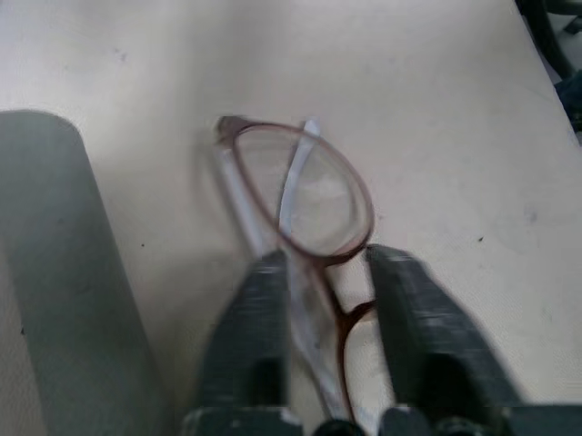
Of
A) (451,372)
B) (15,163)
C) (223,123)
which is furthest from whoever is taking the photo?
(223,123)

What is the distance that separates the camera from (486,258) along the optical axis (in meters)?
0.132

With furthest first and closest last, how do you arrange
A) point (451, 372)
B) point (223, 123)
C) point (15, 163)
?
1. point (223, 123)
2. point (15, 163)
3. point (451, 372)

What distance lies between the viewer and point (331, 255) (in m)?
0.123

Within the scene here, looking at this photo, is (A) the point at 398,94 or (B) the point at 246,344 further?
(A) the point at 398,94

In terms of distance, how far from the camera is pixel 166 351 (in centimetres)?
10.0

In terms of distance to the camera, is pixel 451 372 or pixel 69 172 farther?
pixel 69 172

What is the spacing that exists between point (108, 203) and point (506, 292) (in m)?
0.140

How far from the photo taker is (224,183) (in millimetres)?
124

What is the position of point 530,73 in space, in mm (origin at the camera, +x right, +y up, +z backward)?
(113, 69, -167)

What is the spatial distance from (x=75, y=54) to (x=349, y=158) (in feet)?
0.364

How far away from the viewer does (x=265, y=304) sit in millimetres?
73

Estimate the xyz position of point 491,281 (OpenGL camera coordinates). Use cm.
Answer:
(7.2, -2.2, -12.9)

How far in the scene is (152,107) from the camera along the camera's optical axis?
131 mm

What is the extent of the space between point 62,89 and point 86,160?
0.109 ft

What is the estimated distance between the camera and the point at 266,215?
12.3 cm

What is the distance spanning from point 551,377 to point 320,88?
13.3 centimetres

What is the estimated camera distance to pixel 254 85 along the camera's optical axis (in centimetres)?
14.0

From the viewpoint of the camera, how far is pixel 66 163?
0.109 metres

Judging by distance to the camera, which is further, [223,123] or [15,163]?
[223,123]

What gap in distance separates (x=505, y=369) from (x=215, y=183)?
0.097 m

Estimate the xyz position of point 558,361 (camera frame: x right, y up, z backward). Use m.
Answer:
(0.091, -0.048, -0.121)
